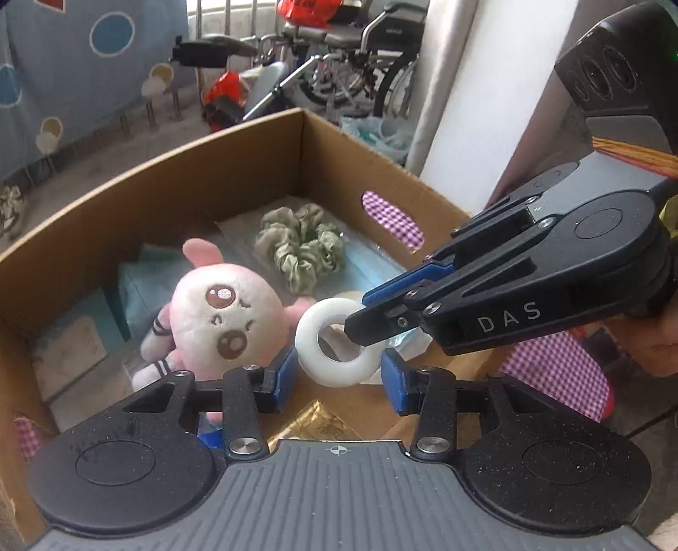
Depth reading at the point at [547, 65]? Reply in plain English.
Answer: Somewhere near 0.554 m.
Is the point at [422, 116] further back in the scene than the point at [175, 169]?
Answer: yes
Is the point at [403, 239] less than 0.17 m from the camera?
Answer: no
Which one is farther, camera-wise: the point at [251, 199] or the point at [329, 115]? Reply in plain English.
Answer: That would be the point at [329, 115].
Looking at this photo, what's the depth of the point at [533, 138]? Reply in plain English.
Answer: Its depth is about 0.803 m.
